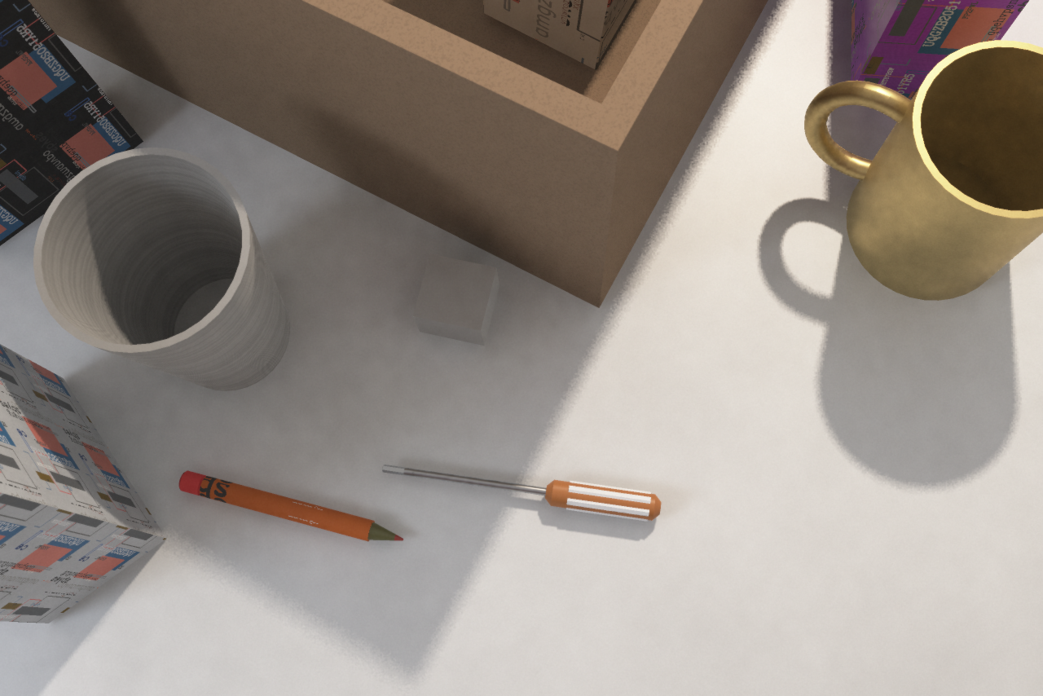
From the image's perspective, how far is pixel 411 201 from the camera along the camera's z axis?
20.28 inches

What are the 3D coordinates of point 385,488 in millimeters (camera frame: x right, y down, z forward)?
(-63, 64, 497)

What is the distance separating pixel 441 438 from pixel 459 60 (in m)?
0.197

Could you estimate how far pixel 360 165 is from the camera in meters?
0.505

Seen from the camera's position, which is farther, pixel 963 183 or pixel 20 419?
pixel 963 183

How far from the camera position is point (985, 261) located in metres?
0.460

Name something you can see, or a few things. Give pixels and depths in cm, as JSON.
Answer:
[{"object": "pen", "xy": [284, 507], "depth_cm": 48.6}, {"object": "cup", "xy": [162, 270], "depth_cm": 49.1}]

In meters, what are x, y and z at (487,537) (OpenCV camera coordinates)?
(-0.015, 0.086, 0.489)

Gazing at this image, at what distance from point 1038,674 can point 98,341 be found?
410 millimetres

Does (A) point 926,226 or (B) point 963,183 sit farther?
(B) point 963,183

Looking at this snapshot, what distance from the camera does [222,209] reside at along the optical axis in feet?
1.465

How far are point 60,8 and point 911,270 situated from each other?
418 mm

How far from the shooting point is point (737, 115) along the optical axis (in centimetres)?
54.0

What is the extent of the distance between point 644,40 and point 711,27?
65 millimetres

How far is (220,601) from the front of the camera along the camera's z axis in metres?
0.485

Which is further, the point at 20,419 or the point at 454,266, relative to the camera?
the point at 454,266

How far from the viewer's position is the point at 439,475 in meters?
0.489

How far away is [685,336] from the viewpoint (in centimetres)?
51.1
